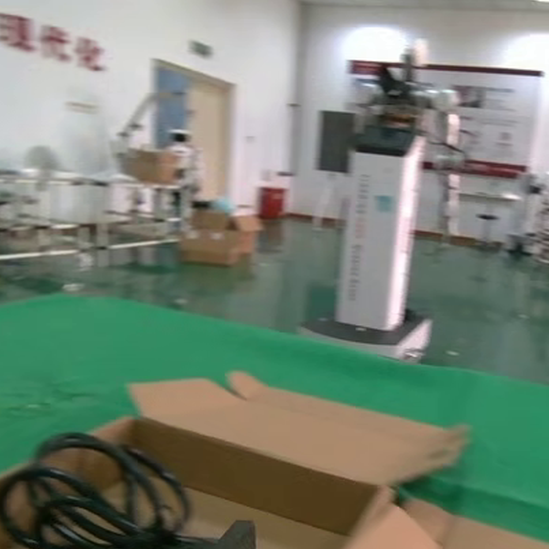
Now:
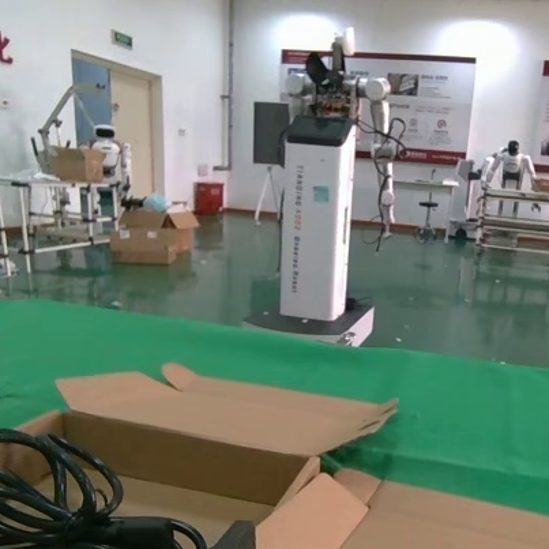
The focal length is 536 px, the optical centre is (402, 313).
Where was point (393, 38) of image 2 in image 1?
[460, 50]
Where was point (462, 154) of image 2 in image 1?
[524, 168]
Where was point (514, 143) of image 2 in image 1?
out of view
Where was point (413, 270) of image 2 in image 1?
[469, 283]
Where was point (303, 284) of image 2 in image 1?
[360, 292]
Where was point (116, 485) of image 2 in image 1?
[184, 502]
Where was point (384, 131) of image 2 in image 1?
[449, 143]
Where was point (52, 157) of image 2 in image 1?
[130, 159]
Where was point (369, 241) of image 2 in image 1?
[428, 252]
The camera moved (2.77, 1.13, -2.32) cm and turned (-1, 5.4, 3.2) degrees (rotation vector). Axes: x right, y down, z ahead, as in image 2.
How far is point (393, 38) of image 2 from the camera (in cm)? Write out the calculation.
Match in image 1: (460, 50)
Lens distortion: small
Corrected for the turn = (460, 50) rotated by (1, -5.4, -3.2) degrees = (395, 38)
Parallax in x = 395 - 393 = 2 px, too small to triangulate
Estimated depth ≈ 641.1 cm
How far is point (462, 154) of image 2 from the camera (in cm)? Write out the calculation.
Match in image 1: (524, 168)
Lens distortion: small
Corrected for the turn = (524, 168) rotated by (1, -5.4, -3.2) degrees = (464, 155)
Parallax in x = 464 - 462 = 2 px, too small to triangulate
Estimated depth ≈ 653.2 cm
